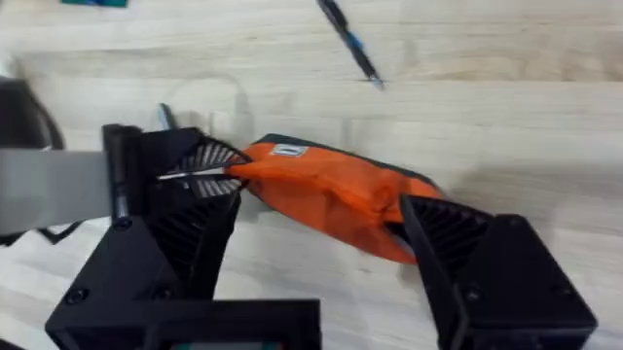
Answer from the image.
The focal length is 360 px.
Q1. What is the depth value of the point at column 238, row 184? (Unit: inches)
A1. Approximately 14.2 inches

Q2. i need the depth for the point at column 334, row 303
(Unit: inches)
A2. Approximately 15.8 inches

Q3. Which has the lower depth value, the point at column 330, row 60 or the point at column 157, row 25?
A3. The point at column 330, row 60

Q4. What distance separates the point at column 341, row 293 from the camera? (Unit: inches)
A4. Approximately 15.7 inches

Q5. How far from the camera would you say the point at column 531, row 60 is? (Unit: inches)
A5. Approximately 13.6 inches

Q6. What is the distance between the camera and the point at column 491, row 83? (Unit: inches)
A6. Approximately 14.1 inches

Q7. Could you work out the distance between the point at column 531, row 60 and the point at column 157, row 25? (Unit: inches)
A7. Approximately 19.5 inches

